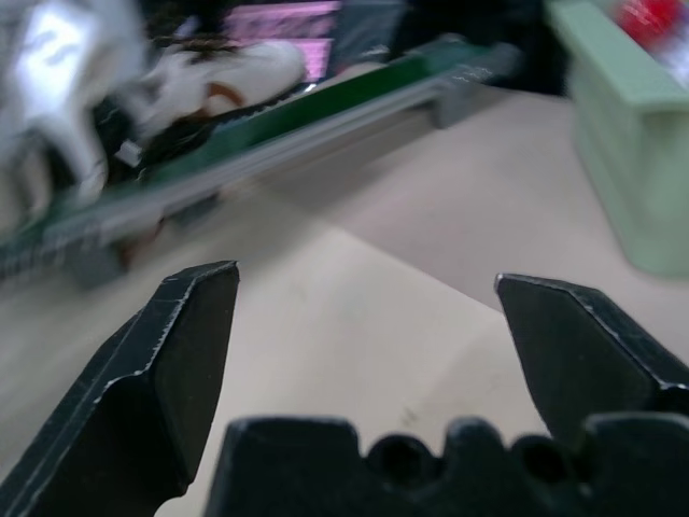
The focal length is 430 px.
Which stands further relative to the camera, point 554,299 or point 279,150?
point 279,150

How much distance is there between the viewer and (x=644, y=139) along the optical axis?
10.17 inches

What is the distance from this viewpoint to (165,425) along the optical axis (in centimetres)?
6.2

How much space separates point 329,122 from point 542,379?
412 millimetres

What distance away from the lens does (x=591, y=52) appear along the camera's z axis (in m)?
0.301

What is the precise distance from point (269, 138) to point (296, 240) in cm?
11.4

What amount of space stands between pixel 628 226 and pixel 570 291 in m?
0.291

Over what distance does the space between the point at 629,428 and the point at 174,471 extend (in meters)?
0.064

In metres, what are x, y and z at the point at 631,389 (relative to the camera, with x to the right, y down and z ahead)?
(0.043, 0.019, 0.062)

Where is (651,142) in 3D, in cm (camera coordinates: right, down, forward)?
(19.0, -7.1, 25.7)

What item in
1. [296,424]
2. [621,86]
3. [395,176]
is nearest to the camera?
[296,424]

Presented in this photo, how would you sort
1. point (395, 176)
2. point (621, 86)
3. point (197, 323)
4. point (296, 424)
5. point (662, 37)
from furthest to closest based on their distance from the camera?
1. point (395, 176)
2. point (662, 37)
3. point (621, 86)
4. point (197, 323)
5. point (296, 424)

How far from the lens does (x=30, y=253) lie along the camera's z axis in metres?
0.349

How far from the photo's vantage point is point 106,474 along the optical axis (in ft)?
0.184

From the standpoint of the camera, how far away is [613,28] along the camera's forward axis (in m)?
0.336

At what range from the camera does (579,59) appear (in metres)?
0.320

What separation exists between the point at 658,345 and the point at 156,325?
7.7cm

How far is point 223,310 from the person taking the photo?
9.2 centimetres

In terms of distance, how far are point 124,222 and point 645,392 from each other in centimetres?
40.4

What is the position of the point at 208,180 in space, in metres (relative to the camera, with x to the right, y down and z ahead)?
(-0.127, -0.076, 0.412)

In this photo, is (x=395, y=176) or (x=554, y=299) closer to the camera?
(x=554, y=299)

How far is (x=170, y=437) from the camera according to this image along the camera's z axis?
63mm

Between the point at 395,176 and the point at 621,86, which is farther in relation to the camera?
the point at 395,176
